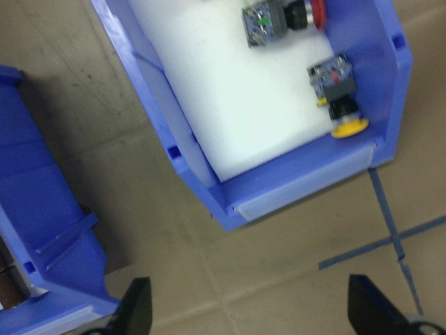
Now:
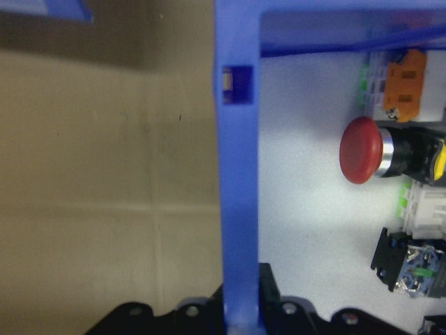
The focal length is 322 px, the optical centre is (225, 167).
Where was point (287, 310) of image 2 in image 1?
on the gripper
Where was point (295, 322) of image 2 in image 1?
on the gripper
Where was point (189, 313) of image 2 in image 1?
on the gripper
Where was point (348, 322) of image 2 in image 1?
on the gripper
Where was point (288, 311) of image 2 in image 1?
on the gripper
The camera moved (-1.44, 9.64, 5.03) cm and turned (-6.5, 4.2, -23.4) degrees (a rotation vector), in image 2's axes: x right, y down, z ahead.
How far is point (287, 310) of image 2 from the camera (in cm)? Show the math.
Match in image 1: it moves with the camera, so can't triangulate
Estimated depth ~ 11.7 cm
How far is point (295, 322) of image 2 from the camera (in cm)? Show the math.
Match in image 1: it moves with the camera, so can't triangulate
Estimated depth ~ 10.9 cm
